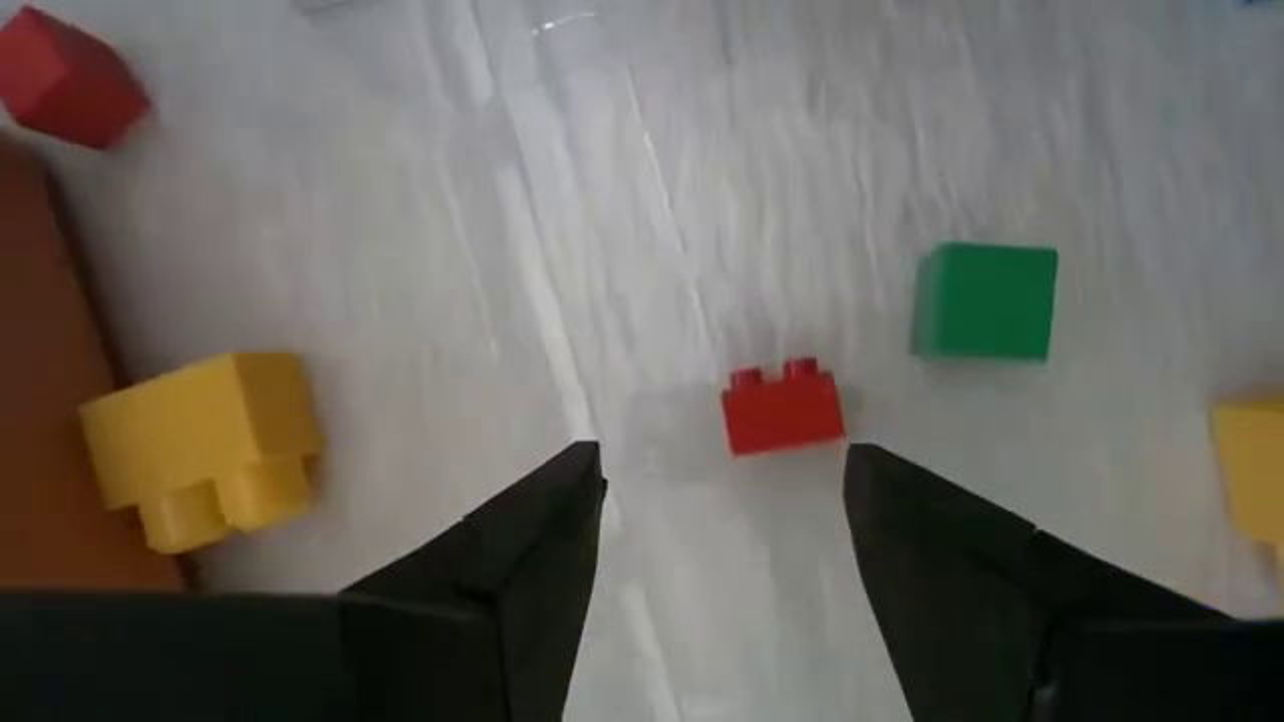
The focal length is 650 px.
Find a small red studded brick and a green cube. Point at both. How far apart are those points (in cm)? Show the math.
Small red studded brick: pixel (783, 410), depth: about 18.7 cm
Green cube: pixel (986, 301), depth: about 17.4 cm
Gap across the image: about 6.0 cm
Depth gap = 18.7 - 17.4 = 1.3 cm
Straight-line distance = sqrt(gap across the image^2 + depth gap^2) = sqrt(6.0^2 + 1.3^2) = 6.1 cm
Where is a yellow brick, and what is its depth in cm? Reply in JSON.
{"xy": [199, 442], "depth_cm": 21.1}
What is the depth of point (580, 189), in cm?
22.4
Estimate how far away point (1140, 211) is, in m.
0.196
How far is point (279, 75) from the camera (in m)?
0.243
